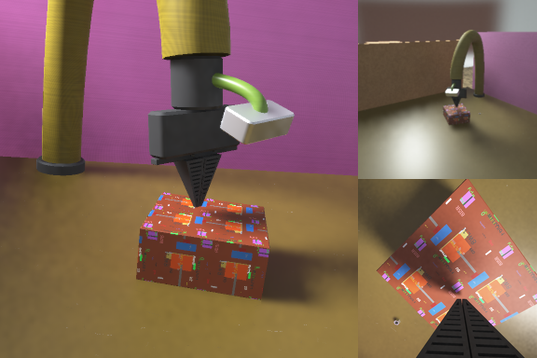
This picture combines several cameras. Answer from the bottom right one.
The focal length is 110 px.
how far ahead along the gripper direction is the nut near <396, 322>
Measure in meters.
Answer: It's 0.061 meters.
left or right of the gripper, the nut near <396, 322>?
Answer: I'm going with left.
